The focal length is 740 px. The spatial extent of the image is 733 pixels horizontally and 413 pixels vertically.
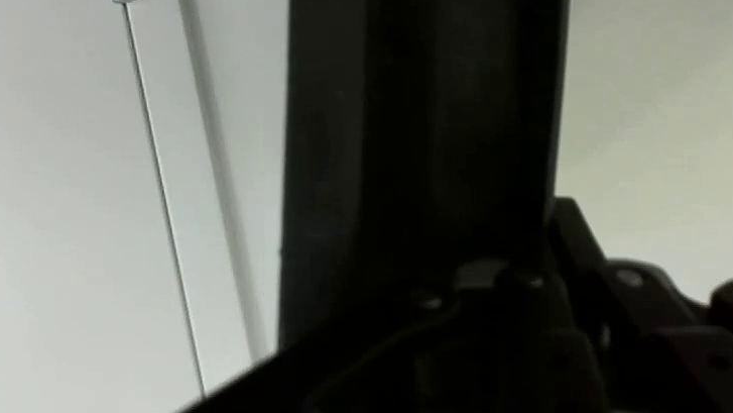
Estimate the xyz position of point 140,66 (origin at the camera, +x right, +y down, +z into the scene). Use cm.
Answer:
(-20.8, -13.0, 68.6)

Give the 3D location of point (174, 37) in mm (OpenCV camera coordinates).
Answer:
(-177, -156, 685)

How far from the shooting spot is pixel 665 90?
0.697 metres

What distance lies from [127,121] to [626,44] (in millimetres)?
475

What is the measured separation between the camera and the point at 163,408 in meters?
0.711

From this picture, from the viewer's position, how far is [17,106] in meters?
0.682

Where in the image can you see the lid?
(423, 22)

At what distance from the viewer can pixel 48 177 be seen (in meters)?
0.688

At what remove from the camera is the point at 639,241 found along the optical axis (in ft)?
2.328

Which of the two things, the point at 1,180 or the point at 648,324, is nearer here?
the point at 648,324

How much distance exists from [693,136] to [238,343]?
0.479 m

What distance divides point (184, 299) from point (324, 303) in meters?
0.582

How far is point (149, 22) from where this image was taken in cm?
68.3

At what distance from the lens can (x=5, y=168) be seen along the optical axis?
685 millimetres

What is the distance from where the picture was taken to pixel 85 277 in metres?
0.697

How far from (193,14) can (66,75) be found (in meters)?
0.127
